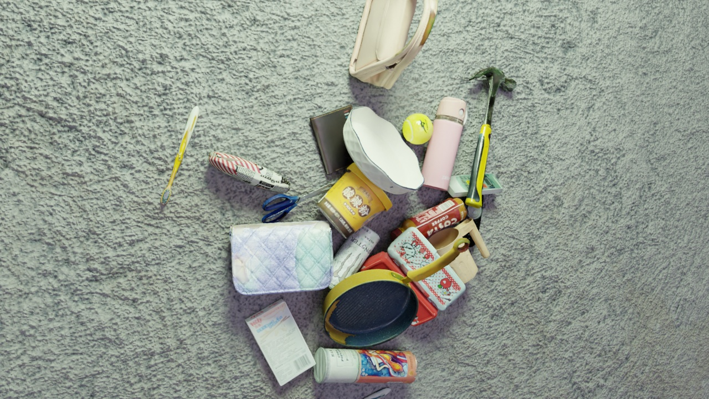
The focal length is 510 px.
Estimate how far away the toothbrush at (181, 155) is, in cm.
92.9
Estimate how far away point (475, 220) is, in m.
1.162
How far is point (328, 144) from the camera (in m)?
1.033
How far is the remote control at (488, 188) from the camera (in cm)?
115.2
